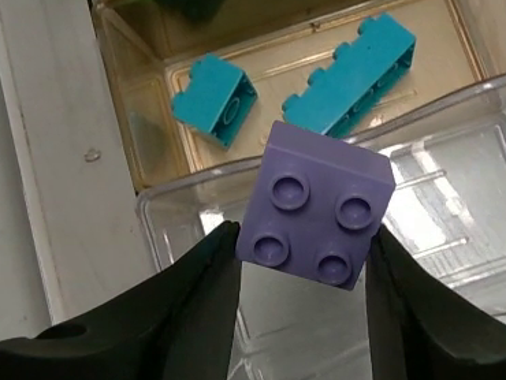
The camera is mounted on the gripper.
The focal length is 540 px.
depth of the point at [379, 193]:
126 millimeters
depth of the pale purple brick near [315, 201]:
129 millimeters
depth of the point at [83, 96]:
280 millimeters
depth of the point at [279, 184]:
129 millimeters
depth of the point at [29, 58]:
289 millimeters
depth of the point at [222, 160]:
262 millimeters
